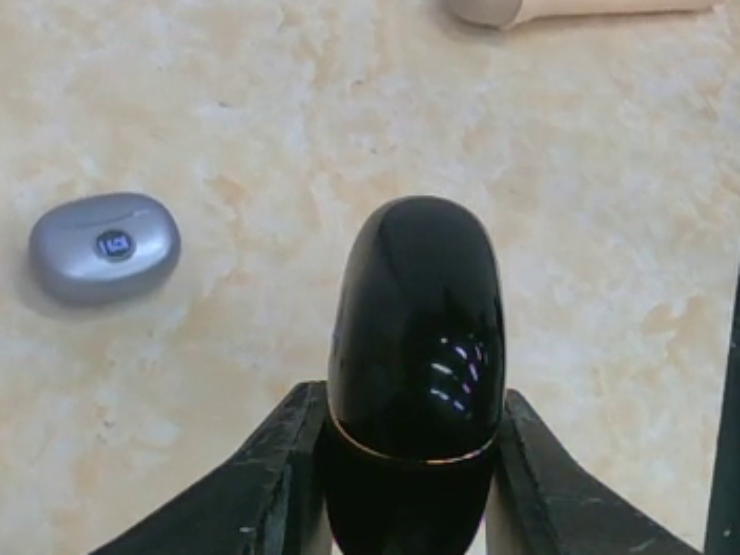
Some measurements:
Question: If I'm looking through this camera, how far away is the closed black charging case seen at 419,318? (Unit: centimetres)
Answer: 12 centimetres

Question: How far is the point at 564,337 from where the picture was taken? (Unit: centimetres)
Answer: 46 centimetres

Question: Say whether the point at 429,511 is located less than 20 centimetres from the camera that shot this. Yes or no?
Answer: yes

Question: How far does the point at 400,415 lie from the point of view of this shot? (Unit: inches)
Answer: 4 inches

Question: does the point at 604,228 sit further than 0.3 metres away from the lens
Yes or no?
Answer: yes

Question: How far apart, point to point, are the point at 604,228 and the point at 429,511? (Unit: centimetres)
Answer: 42 centimetres

